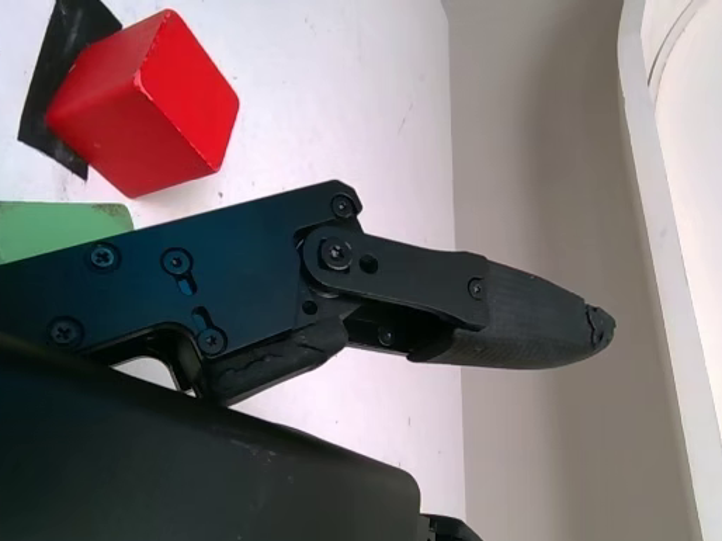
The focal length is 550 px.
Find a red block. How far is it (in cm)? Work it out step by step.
Position in the image: (143, 106)
Endpoints: (94, 44), (193, 179)
Span in the image = sqrt((193 - 94)**2 + (179 - 44)**2) = 167 px
True span ~ 6.6 cm
Depth = focal length * true span / span in the image = 550 * 6.6 / 167 = 21.7 cm
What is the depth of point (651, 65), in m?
0.923
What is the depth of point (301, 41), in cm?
42.4
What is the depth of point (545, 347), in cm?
10.7
